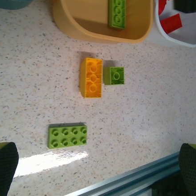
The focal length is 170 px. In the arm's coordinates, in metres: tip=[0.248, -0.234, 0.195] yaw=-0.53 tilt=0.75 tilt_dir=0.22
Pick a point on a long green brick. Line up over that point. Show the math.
Long green brick: at (67, 136)
Going straight down, the gripper lands at: (25, 113)
Offset right in the image ~ 0.060 m
Offset up in the image ~ -0.038 m
Image right, in the arm's axes = (cos(yaw), sin(yaw)) = (cos(-0.53), sin(-0.53)) = (0.863, -0.506)
Image up, in the arm's axes = (-sin(yaw), cos(yaw)) = (0.506, 0.863)
Move = offset right * image right + offset up * image up = 0.060 * (0.863, -0.506) + (-0.038) * (0.506, 0.863) = (0.033, -0.063) m
New position = tip + move = (0.248, -0.234) + (0.033, -0.063) = (0.281, -0.297) m
Length of the move = sqrt(0.033**2 + (-0.063)**2) = 0.071 m
Lined up to begin with (within 0.02 m)? 0.071 >= 0.02, so no
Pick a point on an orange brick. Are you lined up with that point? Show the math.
Orange brick: at (92, 77)
Going straight down, the gripper lands at: (25, 113)
Offset right in the image ~ 0.100 m
Offset up in the image ~ 0.055 m
Image right, in the arm's axes = (cos(yaw), sin(yaw)) = (cos(-0.53), sin(-0.53)) = (0.863, -0.506)
Image up, in the arm's axes = (-sin(yaw), cos(yaw)) = (0.506, 0.863)
Move = offset right * image right + offset up * image up = 0.100 * (0.863, -0.506) + 0.055 * (0.506, 0.863) = (0.114, -0.003) m
New position = tip + move = (0.248, -0.234) + (0.114, -0.003) = (0.362, -0.237) m
Length of the move = sqrt(0.114**2 + (-0.003)**2) = 0.114 m
Lined up (within 0.02 m)? 0.114 >= 0.02, so no
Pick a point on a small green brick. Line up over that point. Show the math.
Small green brick: at (117, 75)
Going straight down, the gripper lands at: (25, 113)
Offset right in the image ~ 0.149 m
Offset up in the image ~ 0.061 m
Image right, in the arm's axes = (cos(yaw), sin(yaw)) = (cos(-0.53), sin(-0.53)) = (0.863, -0.506)
Image up, in the arm's axes = (-sin(yaw), cos(yaw)) = (0.506, 0.863)
Move = offset right * image right + offset up * image up = 0.149 * (0.863, -0.506) + 0.061 * (0.506, 0.863) = (0.159, -0.023) m
New position = tip + move = (0.248, -0.234) + (0.159, -0.023) = (0.407, -0.257) m
Length of the move = sqrt(0.159**2 + (-0.023)**2) = 0.161 m
Lined up to begin with (within 0.02 m)? 0.161 >= 0.02, so no
